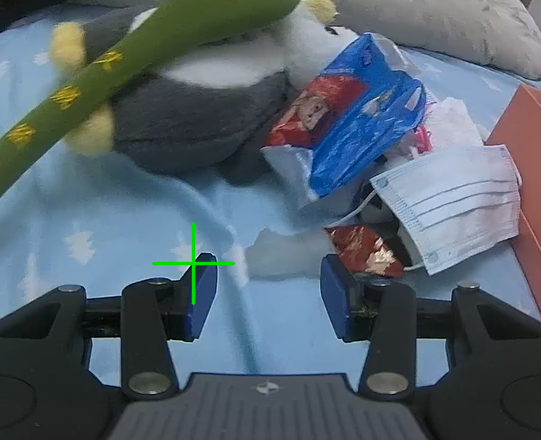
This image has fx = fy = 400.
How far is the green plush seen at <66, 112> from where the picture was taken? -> 21.9 centimetres
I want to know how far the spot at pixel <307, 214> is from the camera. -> 32.6 centimetres
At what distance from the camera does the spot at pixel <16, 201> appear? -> 25.2 centimetres
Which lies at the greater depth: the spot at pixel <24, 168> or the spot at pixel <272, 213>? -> the spot at pixel <272, 213>
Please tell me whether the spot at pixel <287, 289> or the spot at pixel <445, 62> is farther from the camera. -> the spot at pixel <445, 62>
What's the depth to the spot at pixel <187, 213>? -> 28.8 centimetres
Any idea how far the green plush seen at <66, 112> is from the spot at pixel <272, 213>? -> 17.0 centimetres
